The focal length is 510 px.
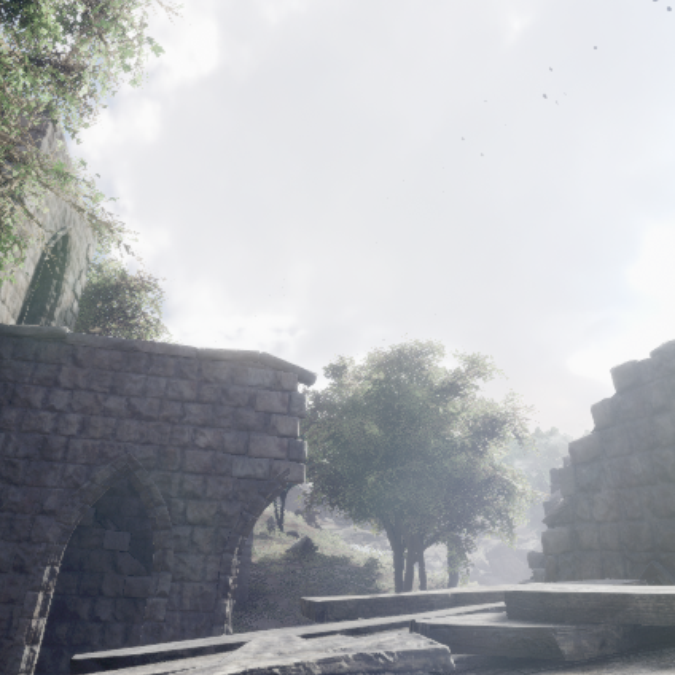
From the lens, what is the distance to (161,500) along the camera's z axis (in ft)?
29.6

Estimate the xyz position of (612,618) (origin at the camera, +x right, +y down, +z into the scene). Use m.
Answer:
(1.21, 1.22, 2.54)

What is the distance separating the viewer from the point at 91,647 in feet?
34.8

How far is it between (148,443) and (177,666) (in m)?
6.93

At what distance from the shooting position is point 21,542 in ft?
27.4

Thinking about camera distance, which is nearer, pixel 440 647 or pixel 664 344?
pixel 440 647

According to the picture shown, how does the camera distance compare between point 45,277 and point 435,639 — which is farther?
point 45,277

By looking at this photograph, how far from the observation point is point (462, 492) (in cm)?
1742

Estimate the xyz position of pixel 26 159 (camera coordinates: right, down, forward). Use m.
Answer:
(-1.47, -0.84, 2.21)

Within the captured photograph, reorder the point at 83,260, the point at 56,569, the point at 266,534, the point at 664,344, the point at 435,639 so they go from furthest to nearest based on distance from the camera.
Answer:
the point at 266,534
the point at 83,260
the point at 56,569
the point at 664,344
the point at 435,639

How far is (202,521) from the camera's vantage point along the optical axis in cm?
920

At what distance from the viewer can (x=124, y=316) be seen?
50.2 ft

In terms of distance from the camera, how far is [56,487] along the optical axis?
28.6 feet

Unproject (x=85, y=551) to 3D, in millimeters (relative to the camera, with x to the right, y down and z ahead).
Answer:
(-5342, 4398, 11041)

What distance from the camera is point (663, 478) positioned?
755 centimetres

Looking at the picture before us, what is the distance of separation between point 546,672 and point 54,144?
11.9 metres

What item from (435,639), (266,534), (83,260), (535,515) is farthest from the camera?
(535,515)

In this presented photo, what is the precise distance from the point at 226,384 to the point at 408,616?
6793mm

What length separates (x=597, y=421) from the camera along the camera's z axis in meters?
8.65

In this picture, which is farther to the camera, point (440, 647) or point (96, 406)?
point (96, 406)

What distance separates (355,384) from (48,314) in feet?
43.2

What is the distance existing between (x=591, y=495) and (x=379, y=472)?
8953mm

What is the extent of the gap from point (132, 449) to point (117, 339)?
2096 mm
